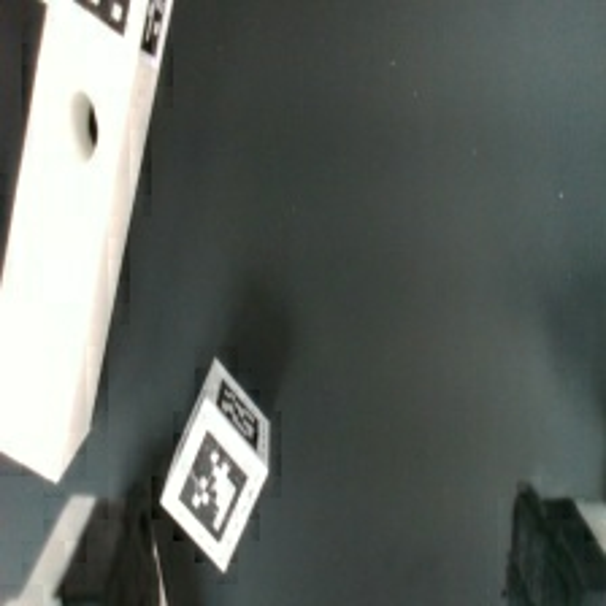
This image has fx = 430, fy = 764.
In camera coordinates, pixel (225, 334) has a depth of 195 mm.
From pixel (220, 285) to pixel (417, 234) it is 91 mm.
In this image, the depth of pixel (366, 469) is roughly 207 mm.
distance from pixel (225, 334) to pixel (477, 547) is roughly 139 mm
